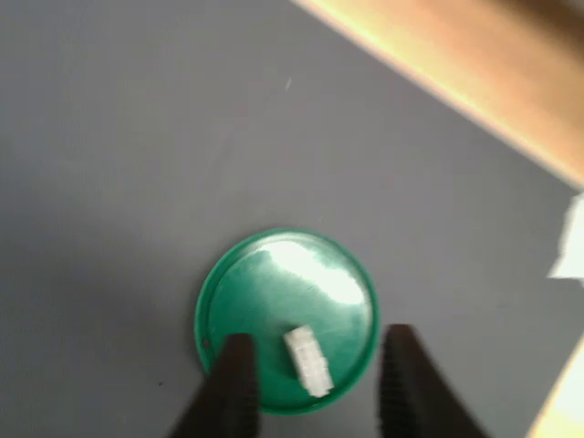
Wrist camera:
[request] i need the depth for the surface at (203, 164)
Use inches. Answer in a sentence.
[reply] The surface at (203, 164) is at a depth of 10.3 in.
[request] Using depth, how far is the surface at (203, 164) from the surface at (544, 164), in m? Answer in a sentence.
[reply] The real-world distance between the surface at (203, 164) and the surface at (544, 164) is approximately 0.169 m.
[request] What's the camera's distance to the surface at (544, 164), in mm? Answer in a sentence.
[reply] Measured from the camera, the surface at (544, 164) is 279 mm away.
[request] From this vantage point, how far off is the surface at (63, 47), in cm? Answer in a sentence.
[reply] Seen from the camera, the surface at (63, 47) lies at a depth of 25.3 cm.
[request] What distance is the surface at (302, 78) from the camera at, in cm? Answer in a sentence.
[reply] The camera is separated from the surface at (302, 78) by 26.5 cm.
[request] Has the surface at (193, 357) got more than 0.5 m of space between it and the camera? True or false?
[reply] False
